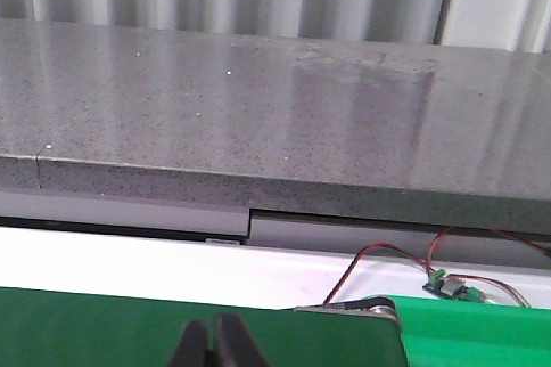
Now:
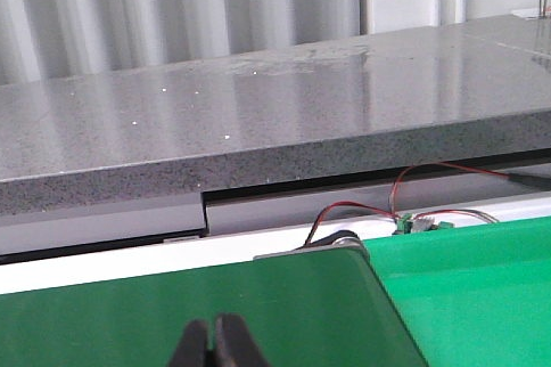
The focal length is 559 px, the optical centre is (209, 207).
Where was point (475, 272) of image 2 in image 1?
[491, 349]
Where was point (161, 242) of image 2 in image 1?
[203, 240]
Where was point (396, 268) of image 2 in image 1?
[421, 330]
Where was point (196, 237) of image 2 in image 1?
[236, 243]
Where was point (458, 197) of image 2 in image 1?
[492, 258]
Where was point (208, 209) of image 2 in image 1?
[253, 220]
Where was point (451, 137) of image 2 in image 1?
[501, 209]
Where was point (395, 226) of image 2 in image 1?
[427, 277]
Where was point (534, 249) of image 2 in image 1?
out of view
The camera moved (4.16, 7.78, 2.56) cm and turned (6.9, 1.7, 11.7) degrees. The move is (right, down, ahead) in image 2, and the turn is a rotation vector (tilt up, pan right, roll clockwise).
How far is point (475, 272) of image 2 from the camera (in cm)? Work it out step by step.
Same point in image 1: (491, 349)
Lens distortion: small
Corrected for the turn = (491, 349) rotated by (-6.9, -1.7, -11.7) degrees = (509, 359)
Shift in y = 359 - 272 = 87 px
Pixels from centre = 359 - 207 = 152 px
Depth = (focal length * move down - pixels from centre * move ahead) / shift = (559 * 7.78 - 152 * 2.56) / 87 = (4349.02 - 389.12) / 87 = 3959.9 / 87 = 45.5 cm
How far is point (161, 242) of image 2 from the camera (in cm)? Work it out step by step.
Same point in image 1: (203, 240)
Lens distortion: small
Corrected for the turn = (203, 240) rotated by (-6.9, -1.7, -11.7) degrees = (200, 310)
Shift in y = 310 - 242 = 68 px
Pixels from centre = 310 - 207 = 103 px
Depth = (focal length * move down - pixels from centre * move ahead) / shift = (559 * 7.78 - 103 * 2.56) / 68 = (4349.02 - 263.68) / 68 = 4085.34 / 68 = 60.1 cm
